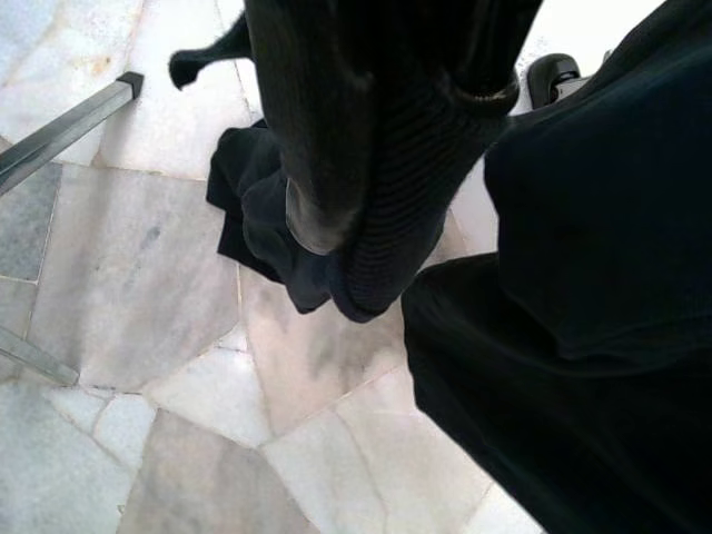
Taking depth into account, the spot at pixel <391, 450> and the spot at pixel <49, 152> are 23.1 inches apart.
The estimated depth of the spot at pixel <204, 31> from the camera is 23.7 inches.
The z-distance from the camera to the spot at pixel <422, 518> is 27.4 inches.
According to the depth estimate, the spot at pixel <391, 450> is 26.8 inches from the camera.
